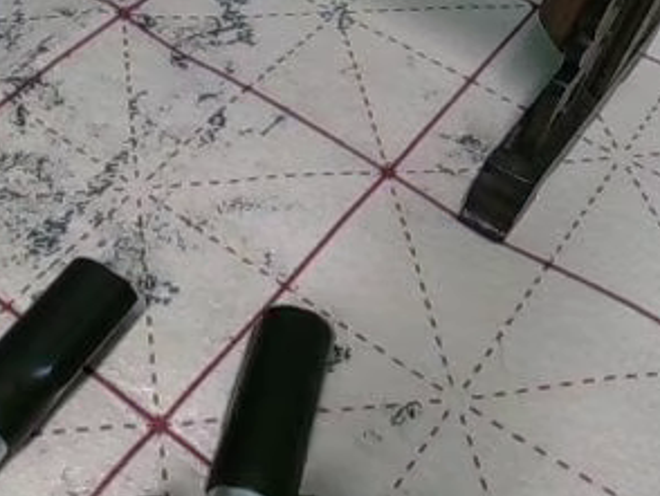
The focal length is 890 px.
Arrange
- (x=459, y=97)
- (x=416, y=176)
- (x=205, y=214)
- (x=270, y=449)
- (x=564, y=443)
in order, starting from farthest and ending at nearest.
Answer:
(x=459, y=97)
(x=416, y=176)
(x=205, y=214)
(x=564, y=443)
(x=270, y=449)

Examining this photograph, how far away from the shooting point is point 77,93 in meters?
0.258

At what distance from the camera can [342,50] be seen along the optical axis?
286 mm

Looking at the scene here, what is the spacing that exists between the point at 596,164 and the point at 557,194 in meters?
0.018

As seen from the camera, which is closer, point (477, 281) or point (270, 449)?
point (270, 449)

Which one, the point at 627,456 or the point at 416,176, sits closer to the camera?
the point at 627,456

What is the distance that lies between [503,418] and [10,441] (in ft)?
0.371

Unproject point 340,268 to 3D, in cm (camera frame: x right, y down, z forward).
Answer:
(0.2, 0.5, 23.4)

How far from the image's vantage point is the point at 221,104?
0.263 m

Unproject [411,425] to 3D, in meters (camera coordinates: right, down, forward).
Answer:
(0.018, 0.041, 0.211)

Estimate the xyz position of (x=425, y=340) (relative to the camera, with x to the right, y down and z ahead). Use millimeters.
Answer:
(23, 23, 225)

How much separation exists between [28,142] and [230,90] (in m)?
0.063

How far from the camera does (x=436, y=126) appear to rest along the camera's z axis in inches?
10.69

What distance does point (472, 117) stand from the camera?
27.6cm

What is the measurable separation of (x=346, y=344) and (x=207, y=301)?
0.118 ft

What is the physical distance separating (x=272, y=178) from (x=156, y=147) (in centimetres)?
3.5

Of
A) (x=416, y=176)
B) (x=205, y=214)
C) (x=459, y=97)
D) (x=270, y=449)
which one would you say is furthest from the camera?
(x=459, y=97)

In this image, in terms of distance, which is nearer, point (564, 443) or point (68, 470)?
point (68, 470)

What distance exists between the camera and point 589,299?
0.240m

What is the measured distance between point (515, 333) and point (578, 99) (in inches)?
2.54

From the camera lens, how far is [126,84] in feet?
0.862

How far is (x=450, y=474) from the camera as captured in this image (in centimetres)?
20.5

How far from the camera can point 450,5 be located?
309 mm
